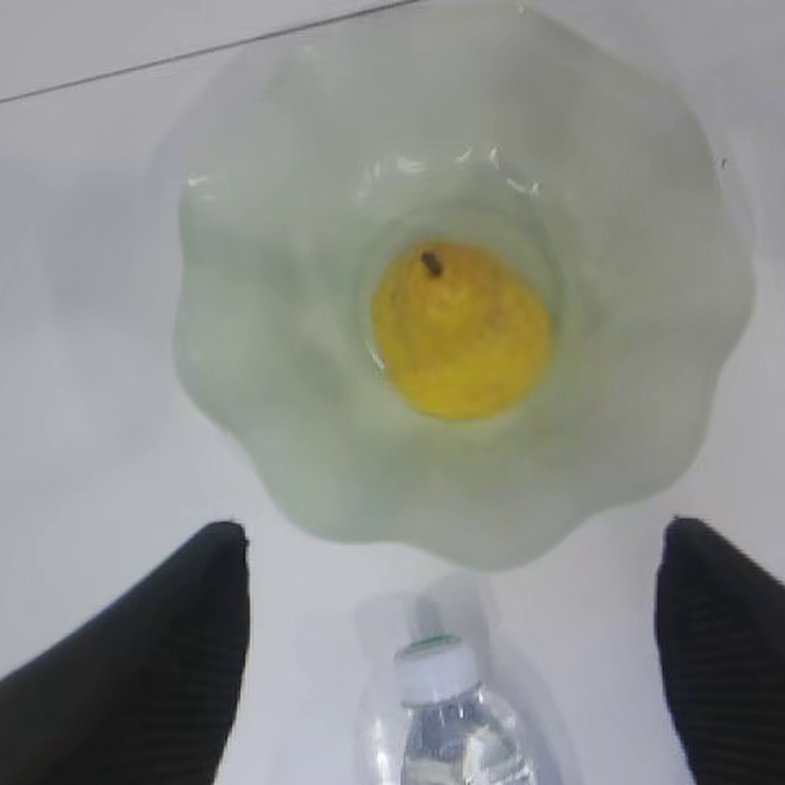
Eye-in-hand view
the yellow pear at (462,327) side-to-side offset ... right 0.6 cm
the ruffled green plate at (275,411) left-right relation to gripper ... left
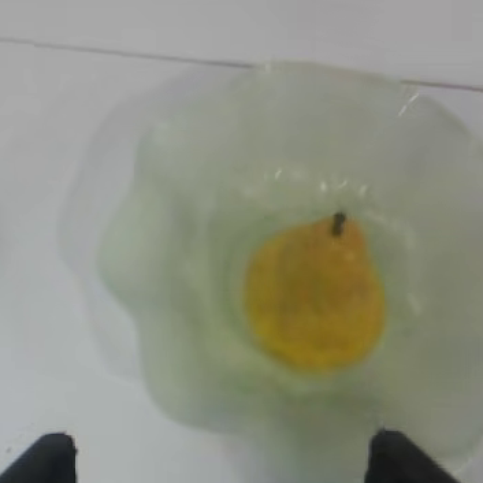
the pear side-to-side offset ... right 4.2 cm
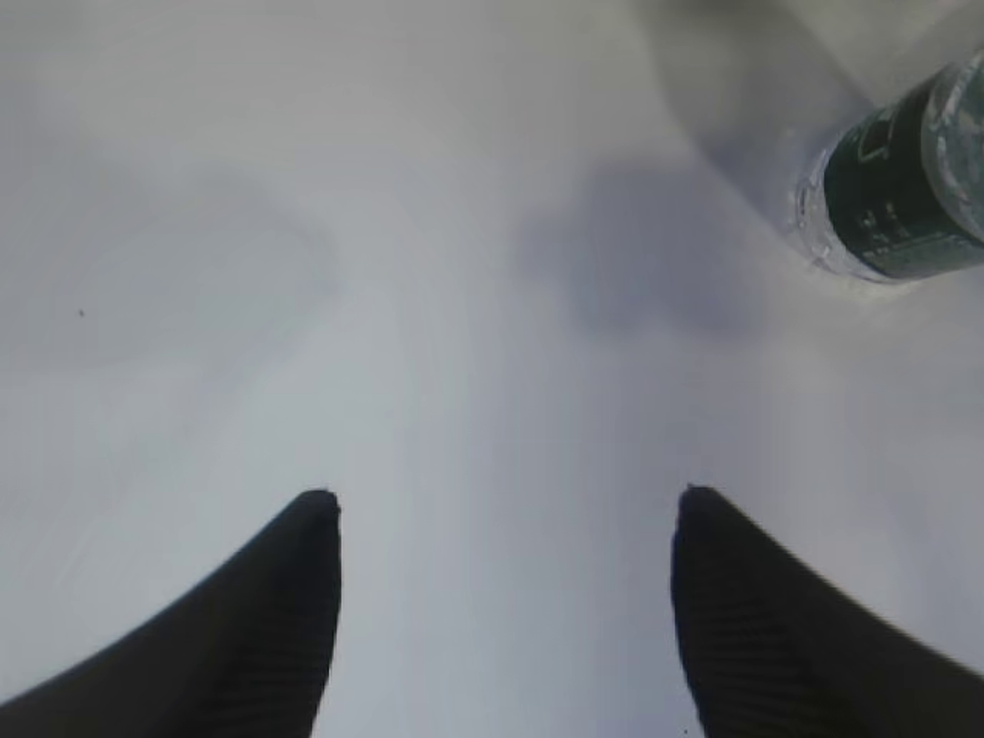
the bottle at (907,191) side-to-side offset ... right 11.3 cm
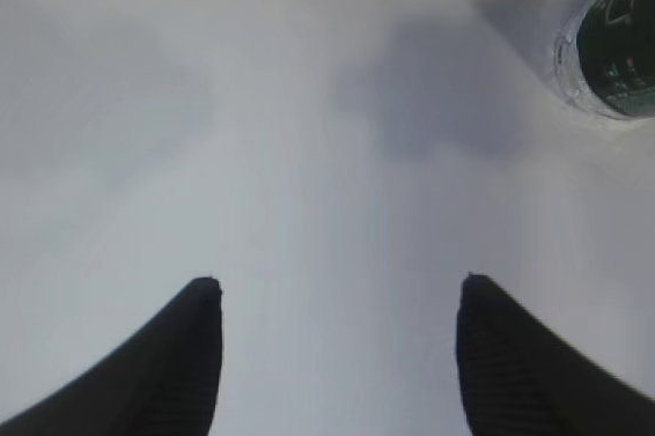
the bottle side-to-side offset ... right 10.8 cm
